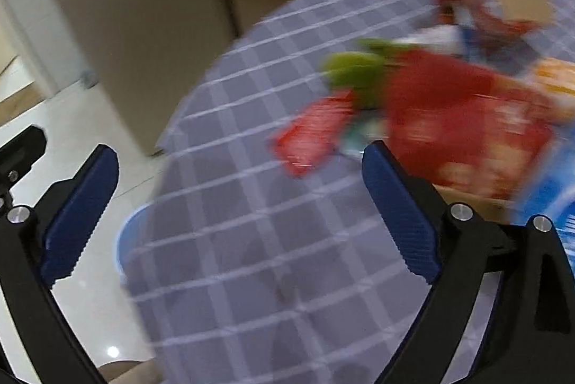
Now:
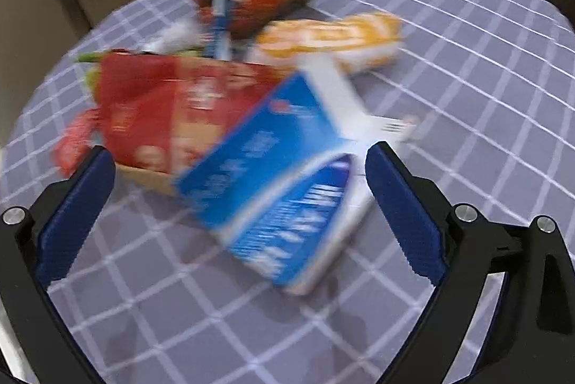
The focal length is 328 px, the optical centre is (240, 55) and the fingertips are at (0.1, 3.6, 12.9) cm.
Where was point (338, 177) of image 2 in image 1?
out of view
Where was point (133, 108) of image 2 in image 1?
[434, 117]
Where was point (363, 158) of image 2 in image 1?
out of view
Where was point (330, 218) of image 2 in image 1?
out of view
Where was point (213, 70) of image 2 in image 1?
[522, 94]
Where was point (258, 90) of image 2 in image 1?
[546, 123]
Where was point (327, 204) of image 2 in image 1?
out of view
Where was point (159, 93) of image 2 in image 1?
[466, 106]
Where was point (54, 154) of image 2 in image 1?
[275, 143]
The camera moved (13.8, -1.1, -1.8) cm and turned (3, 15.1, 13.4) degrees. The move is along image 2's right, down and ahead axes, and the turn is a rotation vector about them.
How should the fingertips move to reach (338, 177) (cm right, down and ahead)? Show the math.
In image 1: out of view, so can't triangulate
Depth by eye: about 15.2 cm
Right of the camera: about 4.9 cm
Down from the camera: about 6.2 cm
From the fingertips = (right, down, depth) - fingertips = (4.9, 6.2, 15.2) - (0.1, 3.6, 12.9) = (4.8, 2.6, 2.3) cm
Between the fingers? no
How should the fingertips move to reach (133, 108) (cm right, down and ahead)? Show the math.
In image 1: (434, 117)
Lens distortion: too large to triangulate
Depth by eye: about 19.2 cm
Right of the camera: about -6.6 cm
Down from the camera: about 3.3 cm
From the fingertips = (right, down, depth) - fingertips = (-6.6, 3.3, 19.2) - (0.1, 3.6, 12.9) = (-6.7, -0.3, 6.3) cm
Between the fingers? no
